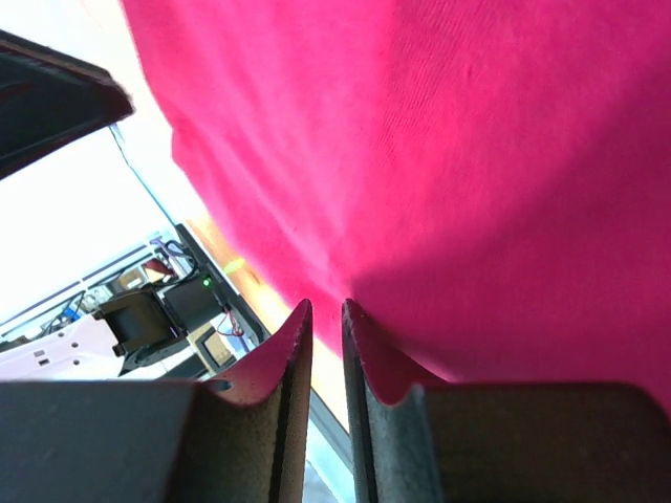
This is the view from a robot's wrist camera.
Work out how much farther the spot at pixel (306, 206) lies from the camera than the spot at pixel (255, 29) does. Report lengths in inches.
1.2 inches, approximately.
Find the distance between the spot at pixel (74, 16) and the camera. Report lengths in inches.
Maybe 15.1 inches.
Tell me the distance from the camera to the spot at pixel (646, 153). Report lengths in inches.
Depth: 2.4 inches.
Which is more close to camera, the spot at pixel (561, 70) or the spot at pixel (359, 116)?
The spot at pixel (561, 70), by the look of it.
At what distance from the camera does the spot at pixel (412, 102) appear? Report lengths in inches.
Estimated at 3.4 inches.
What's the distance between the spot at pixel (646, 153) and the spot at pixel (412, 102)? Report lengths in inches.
It comes to 1.7 inches.
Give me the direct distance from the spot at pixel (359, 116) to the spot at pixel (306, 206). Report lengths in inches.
I get 1.9 inches.
